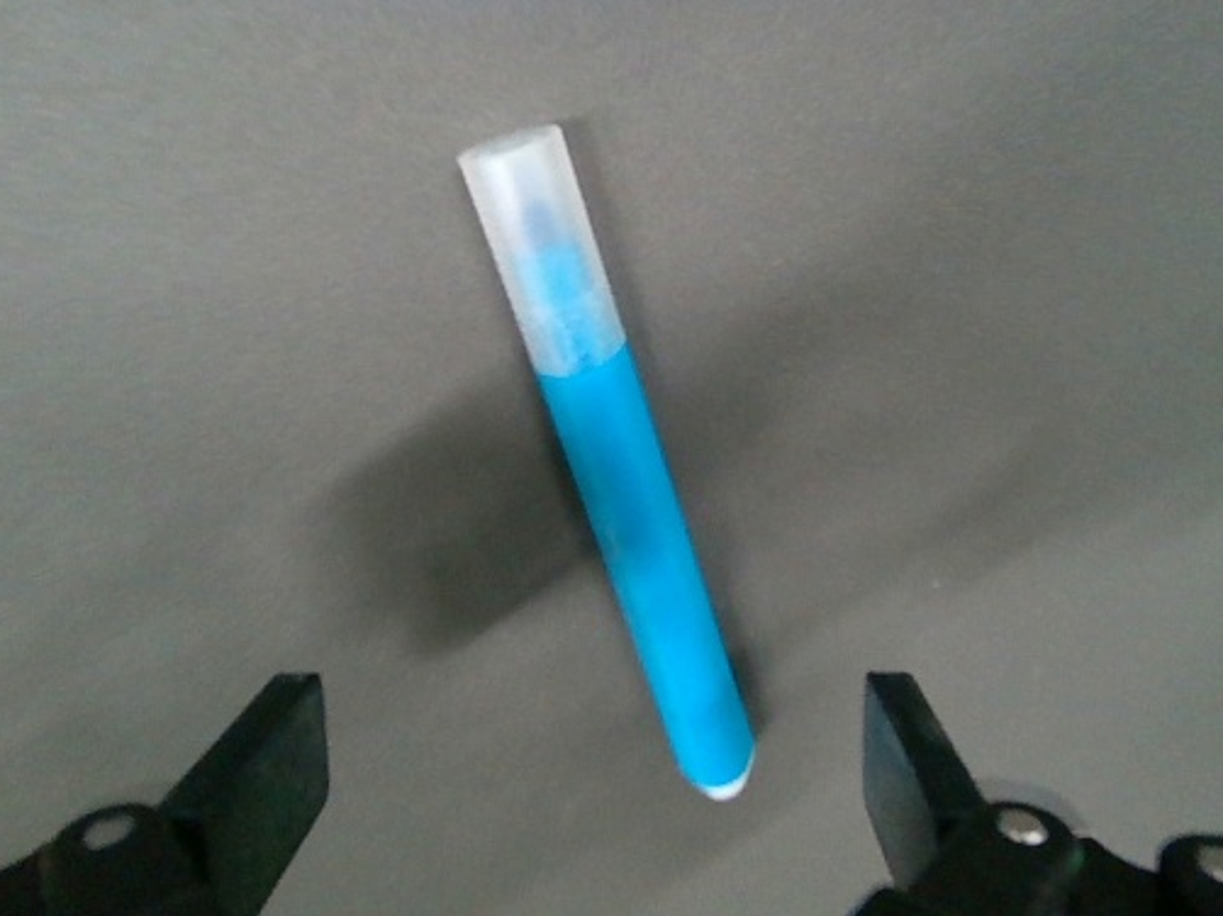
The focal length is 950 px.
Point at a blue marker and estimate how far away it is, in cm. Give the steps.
Position in the image: (520, 176)
Edge pixels: (576, 481), (662, 452)
Size in pixels = √((662 − 576)² + (481 − 452)²) = 91 px
Physical size ≈ 1.5 cm
Distance from the camera = focal length × physical size ÷ size in pixels = 950 × 1.5 ÷ 91 = 15.7 cm
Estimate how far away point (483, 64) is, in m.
0.139
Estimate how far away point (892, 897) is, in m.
0.088
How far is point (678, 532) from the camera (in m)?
0.170
